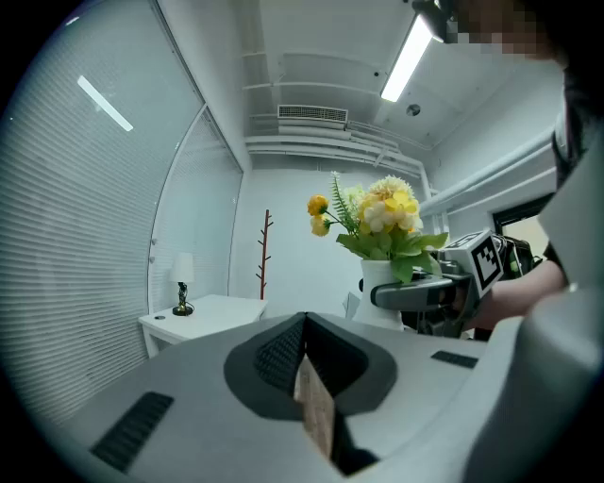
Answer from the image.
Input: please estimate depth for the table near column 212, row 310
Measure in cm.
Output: 85.8 cm
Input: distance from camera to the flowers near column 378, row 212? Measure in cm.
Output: 17.5 cm
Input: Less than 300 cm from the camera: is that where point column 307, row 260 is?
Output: yes
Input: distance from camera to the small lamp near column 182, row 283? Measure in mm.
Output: 721 mm
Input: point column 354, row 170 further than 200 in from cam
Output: no
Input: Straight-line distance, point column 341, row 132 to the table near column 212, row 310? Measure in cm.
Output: 244.2 cm
